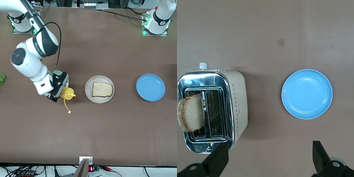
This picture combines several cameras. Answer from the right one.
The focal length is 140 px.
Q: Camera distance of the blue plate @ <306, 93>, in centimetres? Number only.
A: 57.3
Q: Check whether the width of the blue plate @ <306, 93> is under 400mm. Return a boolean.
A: true
